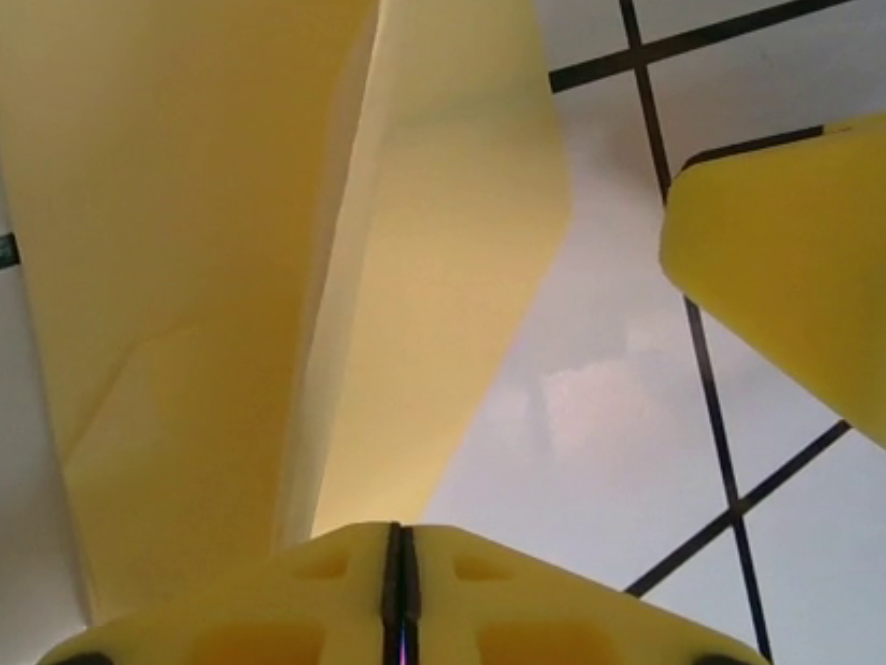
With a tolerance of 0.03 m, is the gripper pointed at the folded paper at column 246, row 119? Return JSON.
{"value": false}
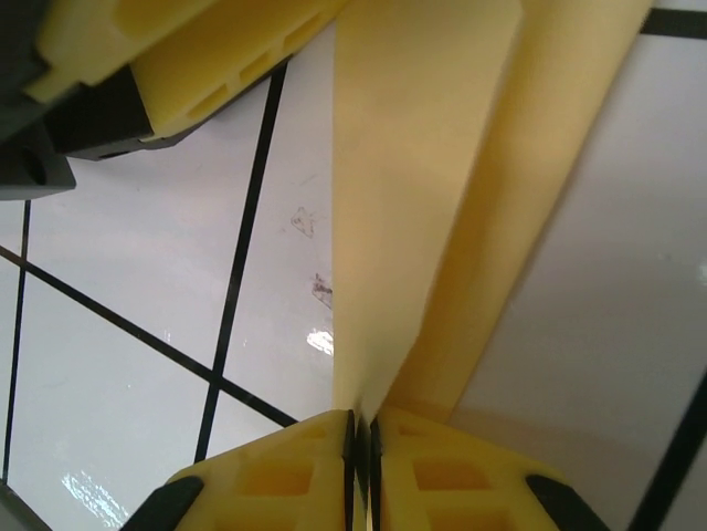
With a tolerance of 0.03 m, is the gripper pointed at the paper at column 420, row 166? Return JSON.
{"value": false}
